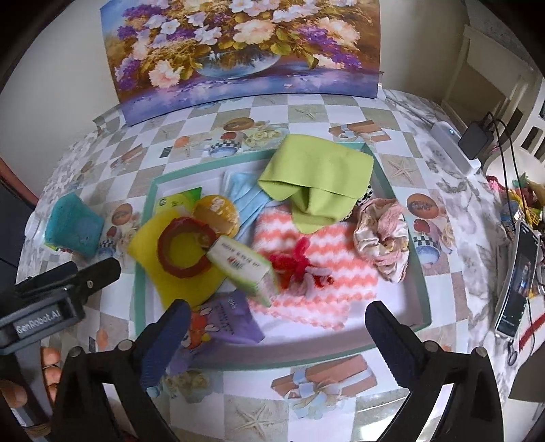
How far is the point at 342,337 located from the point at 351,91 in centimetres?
42.4

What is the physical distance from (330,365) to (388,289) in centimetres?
9.6

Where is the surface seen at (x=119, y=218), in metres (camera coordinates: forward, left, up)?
(0.262, 0.247, 0.033)

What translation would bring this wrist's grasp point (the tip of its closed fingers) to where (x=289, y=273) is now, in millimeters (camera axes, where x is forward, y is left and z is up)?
(53, -11, 6)

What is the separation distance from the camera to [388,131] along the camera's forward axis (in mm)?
279

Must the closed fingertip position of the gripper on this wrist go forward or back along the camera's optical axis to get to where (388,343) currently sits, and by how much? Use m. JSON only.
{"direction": "back", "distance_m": 0.053}

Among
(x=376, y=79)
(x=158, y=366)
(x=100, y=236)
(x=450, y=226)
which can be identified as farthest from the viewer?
(x=376, y=79)

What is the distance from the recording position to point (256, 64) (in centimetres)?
29.3

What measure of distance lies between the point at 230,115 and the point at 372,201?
285 millimetres

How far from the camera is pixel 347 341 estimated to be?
0.175m

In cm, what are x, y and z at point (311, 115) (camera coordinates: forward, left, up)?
(30.2, -5.9, 20.9)

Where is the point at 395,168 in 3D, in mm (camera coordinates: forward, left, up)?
(251, -170, 101)

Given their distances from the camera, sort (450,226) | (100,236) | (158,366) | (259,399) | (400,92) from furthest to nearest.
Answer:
1. (400,92)
2. (100,236)
3. (450,226)
4. (259,399)
5. (158,366)

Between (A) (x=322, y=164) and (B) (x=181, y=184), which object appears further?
(B) (x=181, y=184)

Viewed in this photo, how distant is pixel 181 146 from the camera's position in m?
0.305

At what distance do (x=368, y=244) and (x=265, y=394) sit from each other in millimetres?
174

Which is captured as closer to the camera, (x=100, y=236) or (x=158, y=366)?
(x=158, y=366)

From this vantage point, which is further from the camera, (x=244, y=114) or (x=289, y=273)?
(x=244, y=114)

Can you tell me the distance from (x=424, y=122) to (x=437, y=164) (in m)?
0.128

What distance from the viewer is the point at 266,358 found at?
0.175 metres

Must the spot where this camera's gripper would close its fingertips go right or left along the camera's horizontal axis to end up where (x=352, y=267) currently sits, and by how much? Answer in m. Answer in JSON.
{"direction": "right", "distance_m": 0.070}

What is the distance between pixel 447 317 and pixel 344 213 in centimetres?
17.8

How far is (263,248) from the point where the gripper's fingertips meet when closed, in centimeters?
6.8

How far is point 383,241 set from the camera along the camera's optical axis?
18.1 cm

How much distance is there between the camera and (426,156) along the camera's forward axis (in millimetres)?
257

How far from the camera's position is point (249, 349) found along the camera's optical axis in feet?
0.592

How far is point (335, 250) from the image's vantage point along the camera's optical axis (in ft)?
0.631
